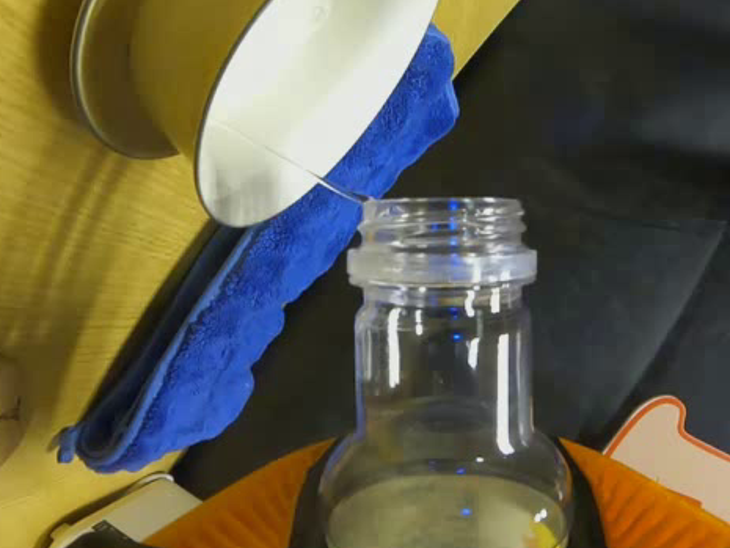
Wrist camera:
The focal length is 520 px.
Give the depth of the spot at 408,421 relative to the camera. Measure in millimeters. 108
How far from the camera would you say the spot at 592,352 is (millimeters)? 475
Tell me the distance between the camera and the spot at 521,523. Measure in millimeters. 94
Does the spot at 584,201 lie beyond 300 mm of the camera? Yes
